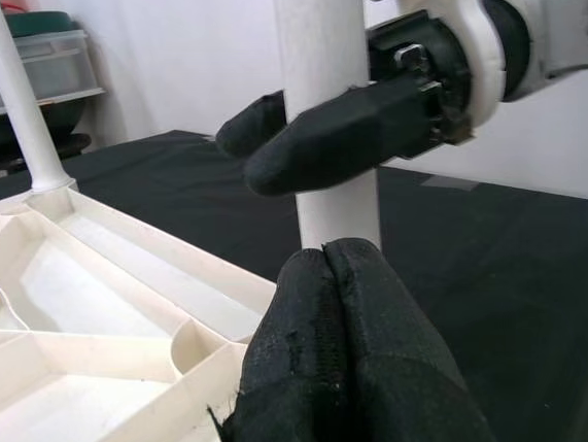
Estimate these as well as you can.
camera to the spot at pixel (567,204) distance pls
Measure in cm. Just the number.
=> 42.1
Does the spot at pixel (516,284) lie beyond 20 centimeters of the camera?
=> Yep
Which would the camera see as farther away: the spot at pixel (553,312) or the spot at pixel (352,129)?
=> spot at pixel (553,312)
